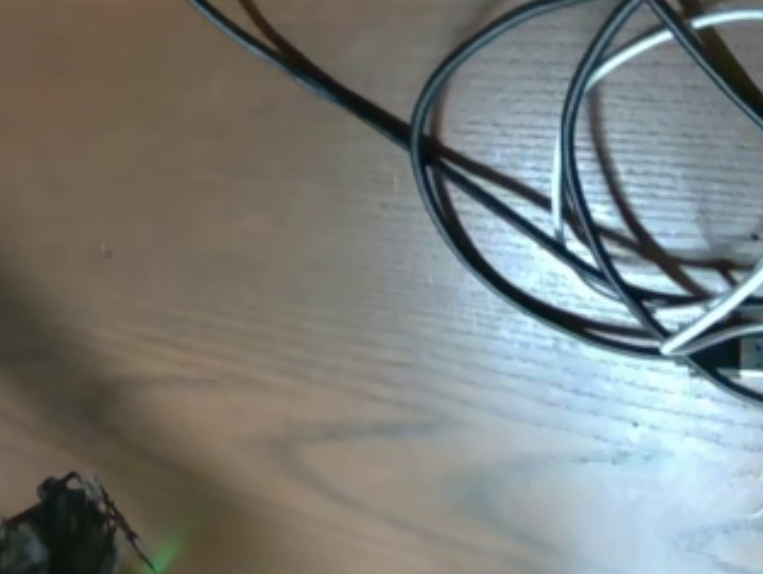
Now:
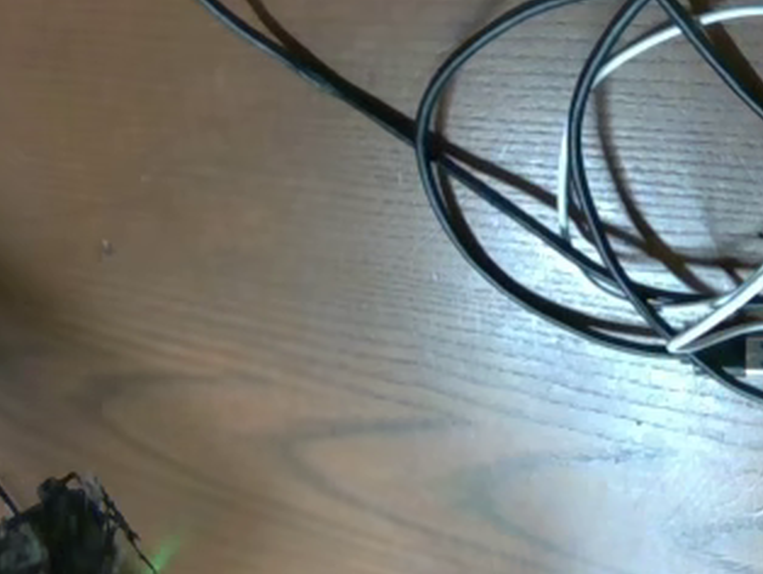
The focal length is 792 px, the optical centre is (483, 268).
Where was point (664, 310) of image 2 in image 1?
[659, 312]
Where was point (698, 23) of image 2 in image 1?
[690, 26]
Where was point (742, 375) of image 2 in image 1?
[737, 377]
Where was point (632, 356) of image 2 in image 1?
[628, 358]
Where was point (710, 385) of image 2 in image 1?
[706, 387]
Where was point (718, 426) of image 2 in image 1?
[713, 428]
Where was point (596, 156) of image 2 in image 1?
[590, 159]
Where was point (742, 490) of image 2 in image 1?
[738, 491]
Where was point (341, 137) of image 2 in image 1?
[337, 141]
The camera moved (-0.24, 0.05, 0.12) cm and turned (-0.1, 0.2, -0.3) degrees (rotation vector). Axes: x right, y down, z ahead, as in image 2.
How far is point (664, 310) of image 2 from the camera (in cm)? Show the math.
Same point in image 1: (659, 312)
Lens distortion: small
With the camera's turn undone = (659, 312) rotated by (0.1, -0.2, 0.3) degrees = (656, 311)
Parallax in x = 656 - 664 = -8 px, too small to triangulate
Estimated depth: about 27.4 cm
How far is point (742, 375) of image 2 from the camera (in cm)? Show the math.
Same point in image 1: (737, 377)
Lens distortion: small
With the camera's turn undone = (737, 377) rotated by (0.1, -0.2, 0.3) degrees = (733, 377)
Parallax in x = 733 - 742 = -9 px, too small to triangulate
Estimated depth: about 28.2 cm
